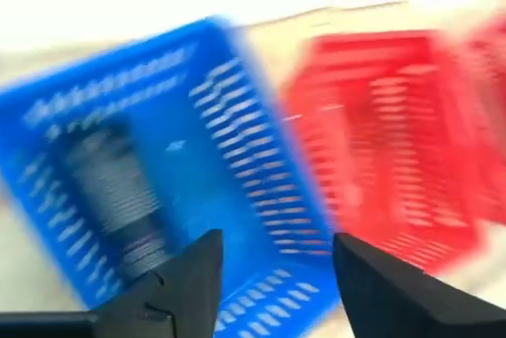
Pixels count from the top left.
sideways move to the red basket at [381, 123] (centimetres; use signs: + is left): -9.6
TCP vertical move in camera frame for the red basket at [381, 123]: up
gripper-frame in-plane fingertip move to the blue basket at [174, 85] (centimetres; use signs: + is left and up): +5.3, +4.6
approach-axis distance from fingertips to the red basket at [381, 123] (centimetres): 17.1
